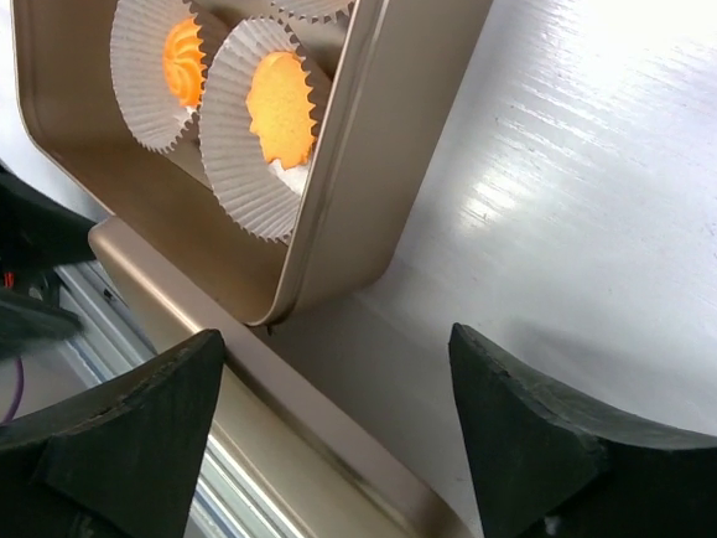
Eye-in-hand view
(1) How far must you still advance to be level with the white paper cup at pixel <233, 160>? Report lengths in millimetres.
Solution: about 77 millimetres
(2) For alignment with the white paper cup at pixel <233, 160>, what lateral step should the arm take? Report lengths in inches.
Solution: left: 1.6 inches
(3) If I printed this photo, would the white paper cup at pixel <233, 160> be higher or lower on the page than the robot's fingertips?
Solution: higher
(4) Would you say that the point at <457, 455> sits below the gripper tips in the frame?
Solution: yes
